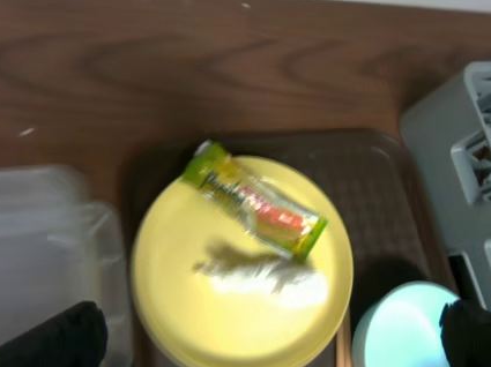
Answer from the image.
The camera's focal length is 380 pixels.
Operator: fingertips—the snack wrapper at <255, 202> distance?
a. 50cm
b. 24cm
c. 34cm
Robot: b.
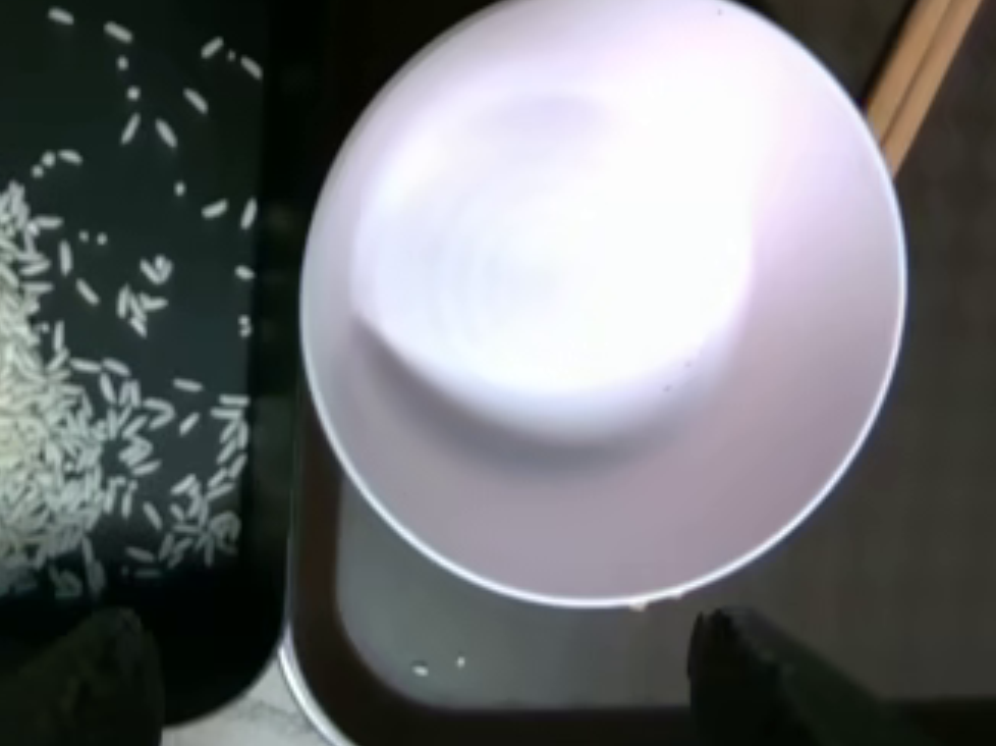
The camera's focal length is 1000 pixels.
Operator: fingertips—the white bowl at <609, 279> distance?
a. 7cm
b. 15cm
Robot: b.
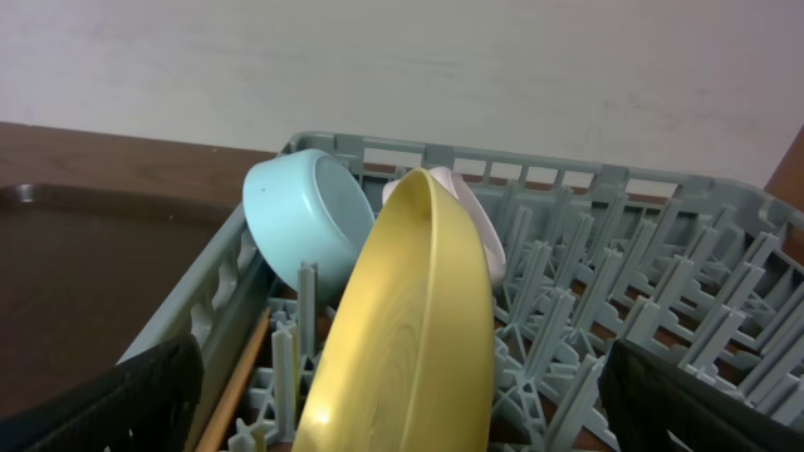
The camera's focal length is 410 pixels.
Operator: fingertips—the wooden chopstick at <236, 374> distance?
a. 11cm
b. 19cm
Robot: b.
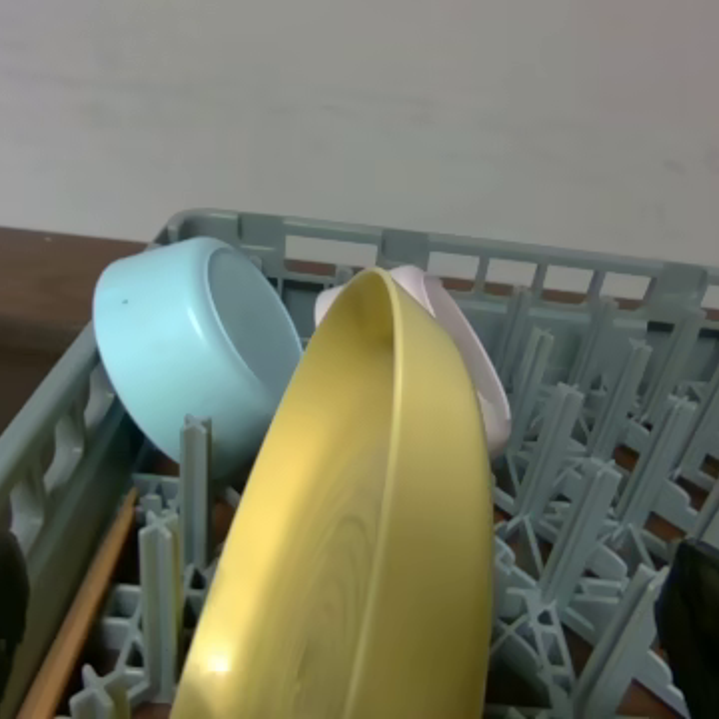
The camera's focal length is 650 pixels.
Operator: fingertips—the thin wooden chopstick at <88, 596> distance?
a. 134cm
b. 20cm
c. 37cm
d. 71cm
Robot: b.
